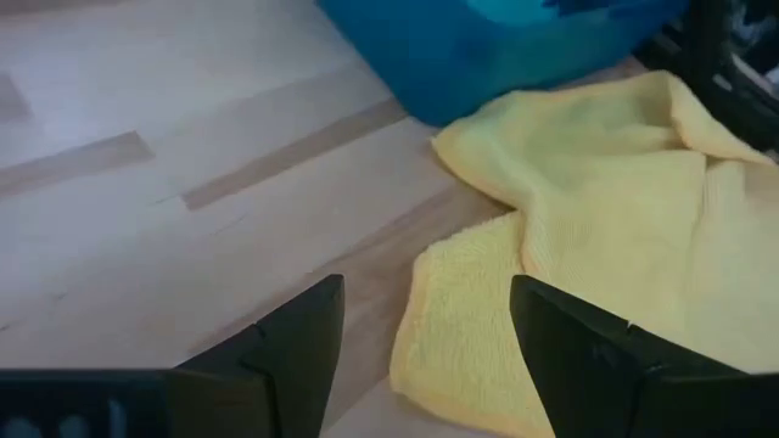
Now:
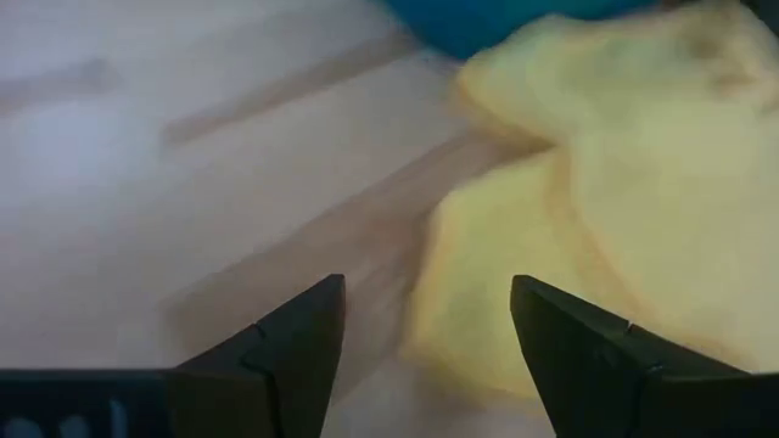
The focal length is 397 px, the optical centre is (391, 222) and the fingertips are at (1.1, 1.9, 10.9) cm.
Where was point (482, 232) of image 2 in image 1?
[455, 283]
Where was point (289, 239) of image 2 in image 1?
[294, 287]
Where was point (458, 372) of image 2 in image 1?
[432, 401]
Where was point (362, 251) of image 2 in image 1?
[353, 298]
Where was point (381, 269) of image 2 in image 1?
[369, 314]
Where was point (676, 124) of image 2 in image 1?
[619, 185]
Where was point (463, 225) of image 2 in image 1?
[441, 273]
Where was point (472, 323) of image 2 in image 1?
[447, 360]
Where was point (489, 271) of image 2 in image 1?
[462, 316]
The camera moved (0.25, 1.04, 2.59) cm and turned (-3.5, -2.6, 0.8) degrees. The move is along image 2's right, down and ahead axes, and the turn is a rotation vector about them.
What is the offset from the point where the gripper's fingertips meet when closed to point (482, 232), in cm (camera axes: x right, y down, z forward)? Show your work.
Match in image 1: (455, 283)
Lens distortion: small
With the camera's turn undone = (455, 283) rotated by (3.5, 2.6, -0.8) degrees = (474, 258)
Shift in y = 258 − 232 = 26 px
Pixels from centre = 258 − 222 = 36 px
Depth = (focal length × move down − pixels from centre × move ahead) ÷ shift = (397 × 1.04 − 36 × 2.59) ÷ 26 = (412.88 − 93.24) ÷ 26 = 319.64 ÷ 26 = 12.3 cm
Right of the camera = (x − centre x) × depth ÷ focal length = (482 − 391) × 12.3 ÷ 397 = 2.8 cm
Down from the camera = (y − centre y) × depth ÷ focal length = (232 − 222) × 12.3 ÷ 397 = 0.3 cm
Offset = (right, down, depth) − fingertips = (2.8, 0.3, 12.3) − (1.1, 1.9, 10.9) = (1.7, -1.6, 1.4) cm
Is that point where the fingertips would close? no
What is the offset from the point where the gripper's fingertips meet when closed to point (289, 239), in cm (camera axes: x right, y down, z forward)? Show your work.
Match in image 1: (294, 287)
Lens distortion: small
With the camera's turn undone = (294, 287) rotated by (3.5, 2.6, -0.8) degrees = (314, 263)
Shift in x = 314 − 289 = 25 px
Pixels from centre = 314 − 391 = -77 px
Depth = (focal length × move right − pixels from centre × move ahead) ÷ shift = (397 × 0.25 − (-77) × 2.59) ÷ 25 = (99.25 − (-199.43)) ÷ 25 = 298.68 ÷ 25 = 11.9 cm
Right of the camera = (x − centre x) × depth ÷ focal length = (289 − 391) × 11.9 ÷ 397 = -3.1 cm
Down from the camera = (y − centre y) × depth ÷ focal length = (239 − 222) × 11.9 ÷ 397 = 0.5 cm
Offset = (right, down, depth) − fingertips = (-3.1, 0.5, 11.9) − (1.1, 1.9, 10.9) = (-4.2, -1.4, 1.0) cm
Is that point where the fingertips would close? maybe
